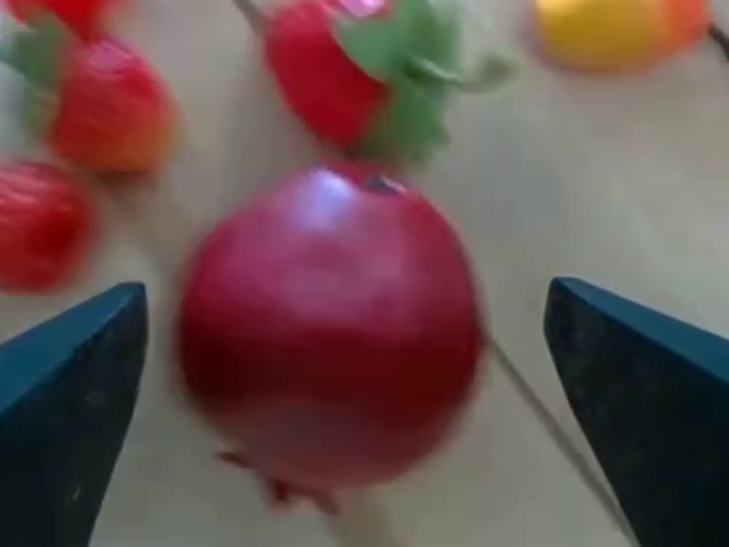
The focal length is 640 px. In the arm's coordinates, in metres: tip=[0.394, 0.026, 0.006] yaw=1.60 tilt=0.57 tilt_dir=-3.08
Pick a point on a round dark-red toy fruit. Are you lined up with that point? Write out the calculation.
Round dark-red toy fruit: at (330, 348)
Going straight down, the gripper lands at: (363, 316)
Gap right in the picture: about -0.006 m
Gap up in the picture: about -0.005 m
Picture right, in the arm's axes = (cos(yaw), sin(yaw)) = (cos(1.60), sin(1.60)) = (-0.029, 1.000)
Picture up, in the arm's axes = (-sin(yaw), cos(yaw)) = (-1.000, -0.029)
Move = gap right * picture right + gap up * picture up = -0.006 * (-0.029, 1.000) + (-0.005) * (-1.000, -0.029) = (0.005, -0.006) m
Goal = tip + move = (0.394, 0.026) + (0.005, -0.006) = (0.399, 0.020) m
Length of the move = sqrt(0.005^2 + (-0.006)^2) = 0.008 m
Lined up (within 0.02 m)? 0.008 < 0.02, so yes
